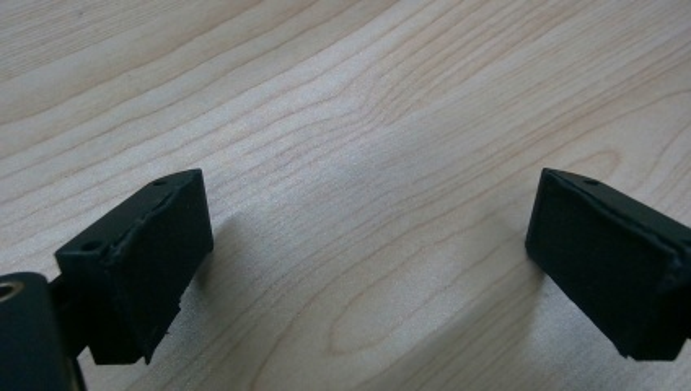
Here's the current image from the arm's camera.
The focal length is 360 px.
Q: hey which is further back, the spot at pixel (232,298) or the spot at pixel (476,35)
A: The spot at pixel (476,35)
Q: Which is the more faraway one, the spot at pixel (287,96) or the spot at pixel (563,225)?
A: The spot at pixel (287,96)
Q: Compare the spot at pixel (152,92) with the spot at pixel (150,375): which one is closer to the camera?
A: The spot at pixel (150,375)
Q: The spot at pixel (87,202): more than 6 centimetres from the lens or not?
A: Yes
